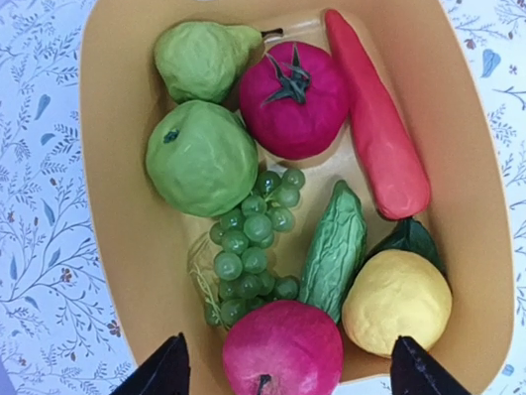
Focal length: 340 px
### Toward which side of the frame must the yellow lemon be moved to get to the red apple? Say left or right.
left

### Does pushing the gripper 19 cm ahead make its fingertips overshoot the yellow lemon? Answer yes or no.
Yes.

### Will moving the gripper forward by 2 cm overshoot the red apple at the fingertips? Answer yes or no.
No.

